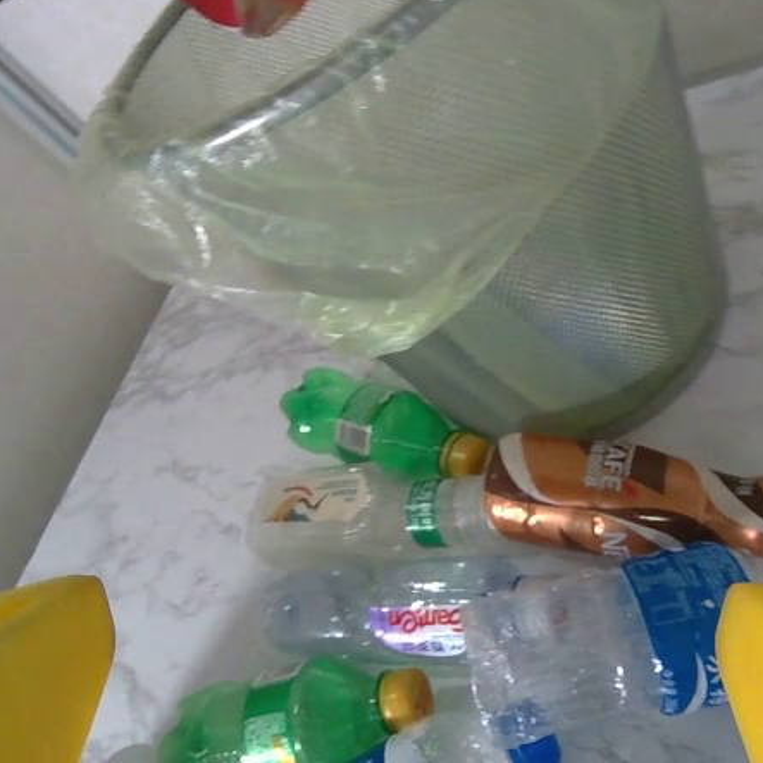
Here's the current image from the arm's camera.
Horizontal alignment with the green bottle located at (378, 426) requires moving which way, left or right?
Left.

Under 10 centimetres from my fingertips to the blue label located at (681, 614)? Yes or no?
No.

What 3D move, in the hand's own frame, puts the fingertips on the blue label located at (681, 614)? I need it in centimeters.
Right by 10.5 centimetres, then down by 13.3 centimetres, then forward by 13.1 centimetres.

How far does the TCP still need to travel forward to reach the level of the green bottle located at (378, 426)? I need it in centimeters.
30.5 centimetres.

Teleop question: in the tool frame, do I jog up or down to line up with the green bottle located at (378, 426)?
Down.

